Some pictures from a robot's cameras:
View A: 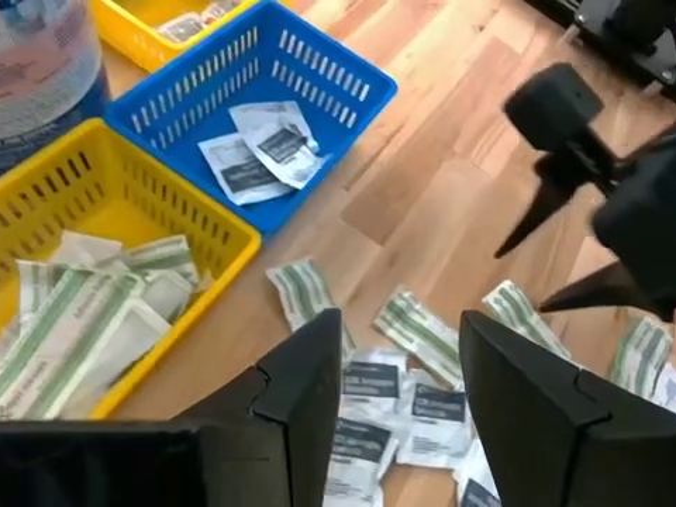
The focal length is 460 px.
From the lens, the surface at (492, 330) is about 0.090 m away.
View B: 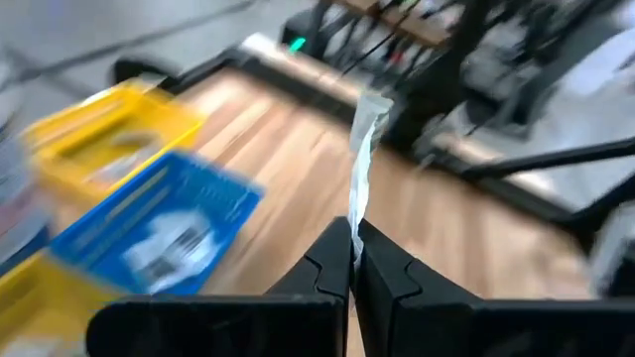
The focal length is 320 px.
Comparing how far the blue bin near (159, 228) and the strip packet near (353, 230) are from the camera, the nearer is the strip packet.
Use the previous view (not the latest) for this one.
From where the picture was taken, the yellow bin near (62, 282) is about 0.224 m away.
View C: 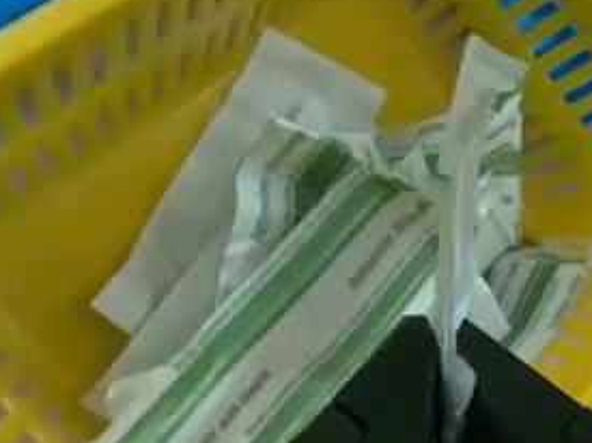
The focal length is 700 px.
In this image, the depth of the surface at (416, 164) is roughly 0.151 m.
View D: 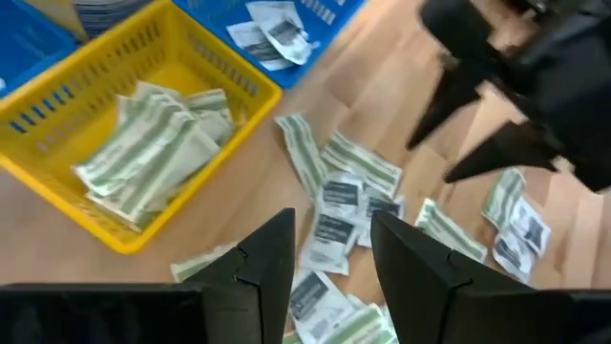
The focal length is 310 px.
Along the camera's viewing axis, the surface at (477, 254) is 0.319 m out.
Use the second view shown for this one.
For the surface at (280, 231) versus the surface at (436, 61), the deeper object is the surface at (436, 61).
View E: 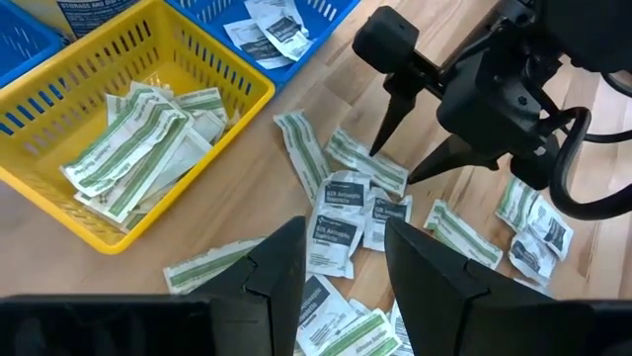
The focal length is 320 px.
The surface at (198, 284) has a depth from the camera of 0.229 m.
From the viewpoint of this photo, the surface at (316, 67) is 0.321 m away.
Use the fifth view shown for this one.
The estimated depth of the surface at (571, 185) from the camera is 0.376 m.
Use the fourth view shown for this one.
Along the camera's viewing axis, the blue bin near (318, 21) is 0.335 m out.
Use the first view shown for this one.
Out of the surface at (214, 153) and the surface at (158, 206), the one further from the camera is the surface at (214, 153).
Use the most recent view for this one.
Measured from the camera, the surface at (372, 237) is 0.279 m away.
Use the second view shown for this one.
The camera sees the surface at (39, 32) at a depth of 1.916 m.
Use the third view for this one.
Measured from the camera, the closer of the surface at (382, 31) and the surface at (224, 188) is the surface at (224, 188).
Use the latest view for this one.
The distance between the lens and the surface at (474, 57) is 0.201 m.
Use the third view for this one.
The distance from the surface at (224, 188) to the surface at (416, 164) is 0.043 m.
